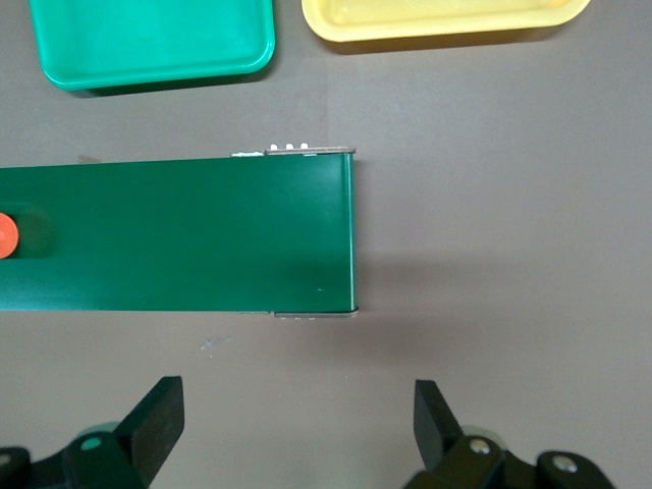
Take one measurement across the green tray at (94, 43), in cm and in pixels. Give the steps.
Physical size ≈ 25.3 cm
Edges: (37, 44), (274, 44)
Size in the image = 274 - 37 = 237 px
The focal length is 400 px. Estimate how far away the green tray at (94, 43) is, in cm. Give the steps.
Depth = focal length · physical size / size in the image = 400 · 25.3 / 237 = 42.7 cm
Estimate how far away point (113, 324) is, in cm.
48.8
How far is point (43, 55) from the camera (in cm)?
41.2
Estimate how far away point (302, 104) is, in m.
0.417
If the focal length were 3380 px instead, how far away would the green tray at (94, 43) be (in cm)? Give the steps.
Depth = focal length · physical size / size in the image = 3380 · 25.3 / 237 = 360.8 cm
